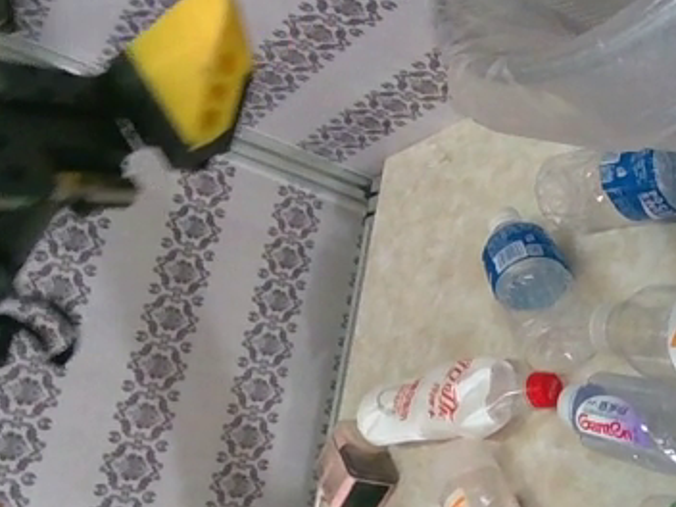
Operator: Find the distance between the spot at pixel 617,173 and the small pinkish box seen at 363,477.
Robot: The small pinkish box seen at 363,477 lies at a distance from the spot at pixel 617,173 of about 39.3 centimetres.
Operator: Can you tell me which is farther away, the spot at pixel 517,298 or the small pinkish box seen at 363,477?
Robot: Between the spot at pixel 517,298 and the small pinkish box seen at 363,477, the more distant from the lens is the small pinkish box seen at 363,477.
Operator: So how far away from us is the spot at pixel 580,173 in this picture?
Robot: The distance from the camera to the spot at pixel 580,173 comes out to 57.5 centimetres.
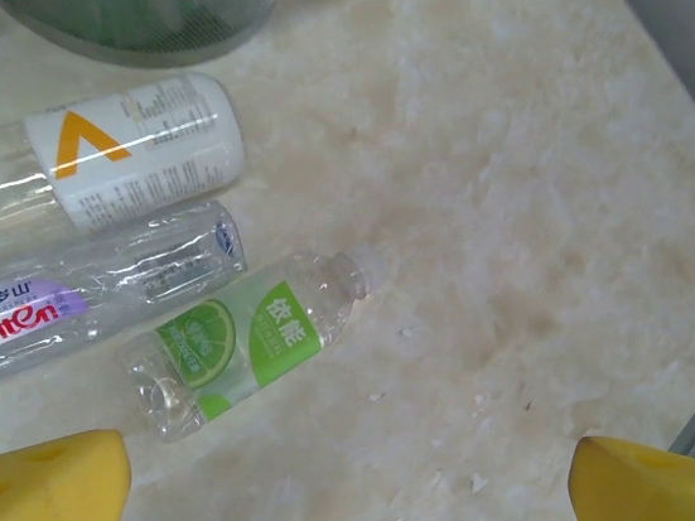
Operator: Find the distance between the spot at pixel 140,345 and the red-lettered bottle seen at 90,298.
Robot: The red-lettered bottle seen at 90,298 lies at a distance from the spot at pixel 140,345 of about 3.3 centimetres.
Operator: Can you tell me which is farther away, the spot at pixel 631,44 or the spot at pixel 140,345?
Robot: Between the spot at pixel 631,44 and the spot at pixel 140,345, the more distant from the lens is the spot at pixel 631,44.
Operator: So how far away from us is the red-lettered bottle seen at 90,298 in this picture?
Robot: The distance from the camera to the red-lettered bottle seen at 90,298 comes out to 24.3 centimetres.
